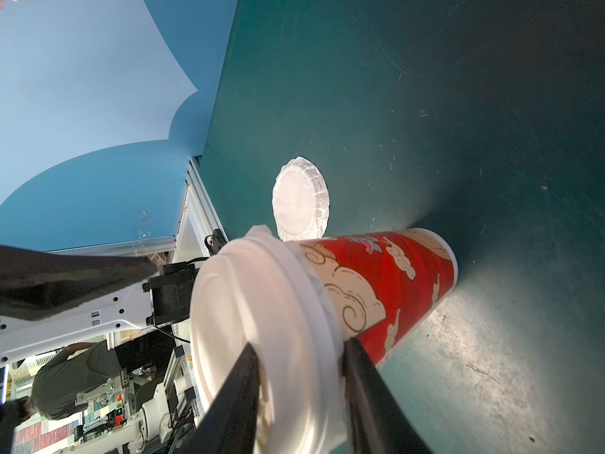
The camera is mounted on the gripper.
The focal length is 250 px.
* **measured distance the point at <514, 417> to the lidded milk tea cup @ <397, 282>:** 15.8 centimetres
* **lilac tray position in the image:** Lilac tray not visible
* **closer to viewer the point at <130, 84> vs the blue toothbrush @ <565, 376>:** Not in view
